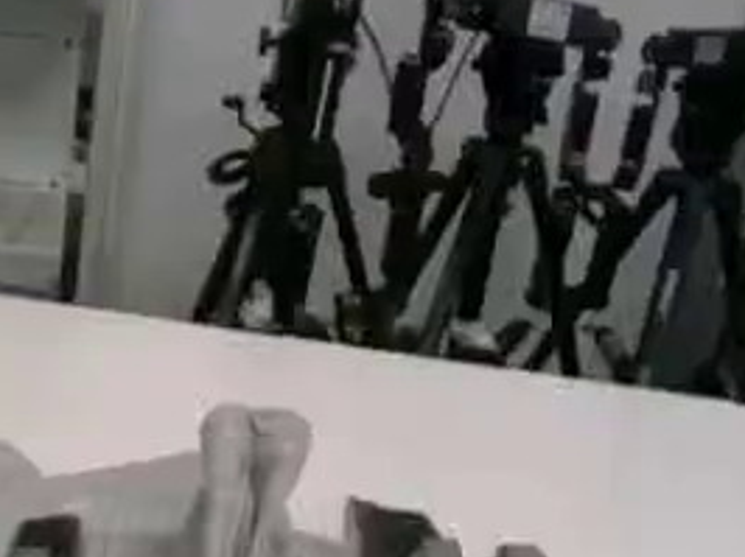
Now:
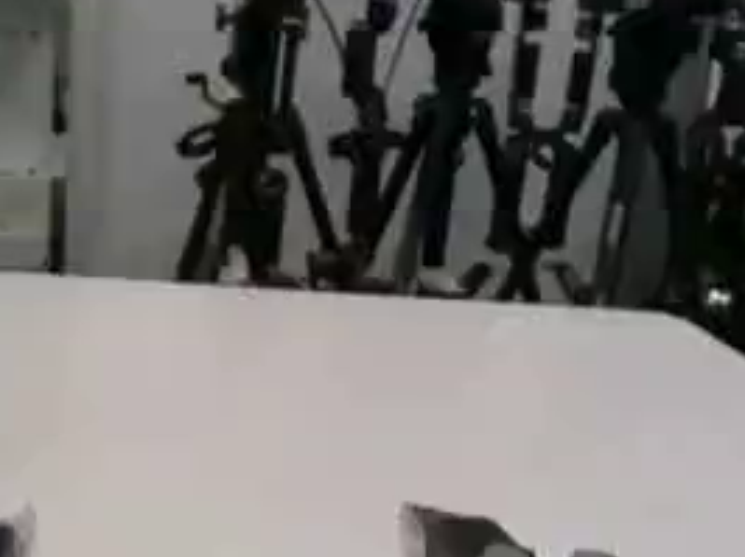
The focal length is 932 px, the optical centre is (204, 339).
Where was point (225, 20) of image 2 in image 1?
[268, 44]
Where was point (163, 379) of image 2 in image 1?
[161, 440]
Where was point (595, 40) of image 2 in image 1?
[658, 95]
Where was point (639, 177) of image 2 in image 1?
[697, 243]
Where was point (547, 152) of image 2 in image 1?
[597, 209]
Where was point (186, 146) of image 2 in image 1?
[216, 172]
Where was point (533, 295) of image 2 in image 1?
[571, 358]
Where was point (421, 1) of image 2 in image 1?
[478, 39]
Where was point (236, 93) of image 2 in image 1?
[274, 121]
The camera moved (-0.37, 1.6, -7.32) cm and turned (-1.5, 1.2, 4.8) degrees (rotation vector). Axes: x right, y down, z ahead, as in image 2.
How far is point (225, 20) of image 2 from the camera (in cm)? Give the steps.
Same point in image 1: (268, 44)
Lens distortion: small
Without the rotation = (268, 44) rotated by (1.5, -1.2, -4.8) degrees = (223, 14)
Parallax in y = 14 - 20 = -6 px, too small to triangulate
Depth by eye ≈ 119.6 cm
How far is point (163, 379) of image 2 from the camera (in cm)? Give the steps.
Same point in image 1: (161, 440)
Lens distortion: small
Without the rotation = (161, 440) rotated by (1.5, -1.2, -4.8) degrees = (149, 420)
Parallax in y = 420 - 379 = 41 px
Pixels from centre = 420 - 339 = 81 px
Depth = (focal length × move down - pixels from centre × move ahead) / parallax = (932 × 1.6 - 81 × (-7.32)) / 41 = (1491.2 - (-592.92)) / 41 = 2084.12 / 41 = 50.8 cm
